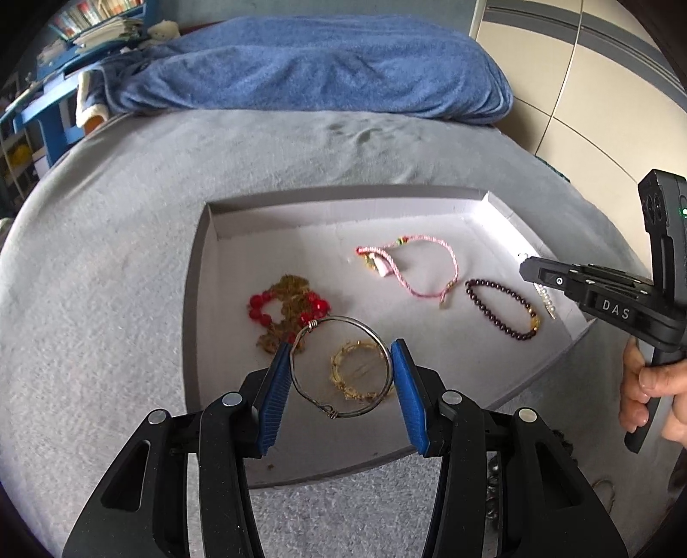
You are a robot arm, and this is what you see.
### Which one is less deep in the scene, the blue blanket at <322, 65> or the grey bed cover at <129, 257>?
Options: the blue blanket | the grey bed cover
the grey bed cover

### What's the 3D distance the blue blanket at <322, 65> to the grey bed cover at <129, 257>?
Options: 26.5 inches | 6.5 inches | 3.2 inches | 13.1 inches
26.5 inches

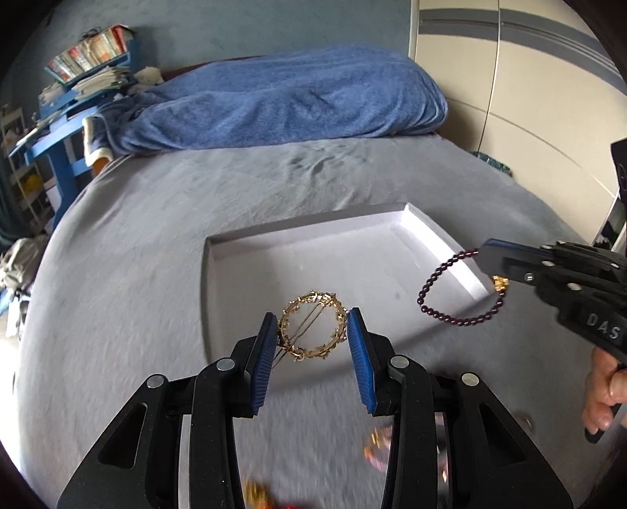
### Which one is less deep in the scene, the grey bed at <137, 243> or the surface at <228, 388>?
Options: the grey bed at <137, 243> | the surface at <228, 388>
the surface at <228, 388>

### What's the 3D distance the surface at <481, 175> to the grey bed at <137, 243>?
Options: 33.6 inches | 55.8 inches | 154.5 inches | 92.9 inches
33.6 inches

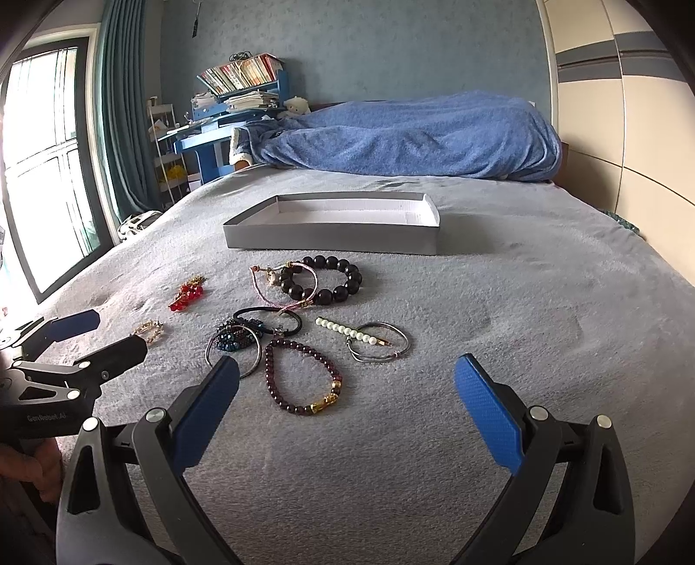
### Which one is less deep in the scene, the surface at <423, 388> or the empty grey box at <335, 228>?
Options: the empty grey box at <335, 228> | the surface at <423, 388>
the surface at <423, 388>

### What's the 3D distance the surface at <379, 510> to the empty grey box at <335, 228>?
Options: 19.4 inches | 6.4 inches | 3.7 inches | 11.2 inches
11.2 inches

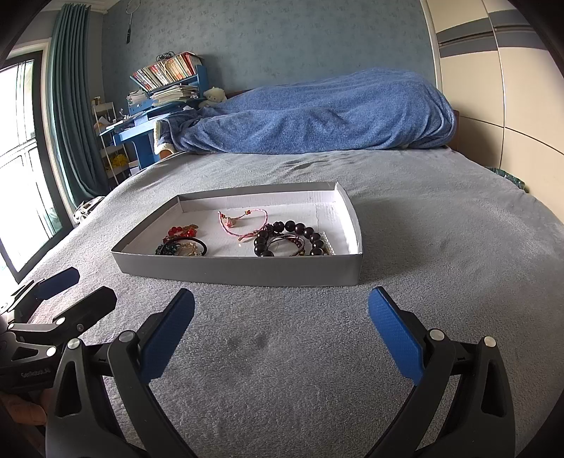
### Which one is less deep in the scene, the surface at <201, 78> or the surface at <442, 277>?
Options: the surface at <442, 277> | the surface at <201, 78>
the surface at <442, 277>

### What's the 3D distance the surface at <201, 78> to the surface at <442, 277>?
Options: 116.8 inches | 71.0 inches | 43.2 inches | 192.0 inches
71.0 inches

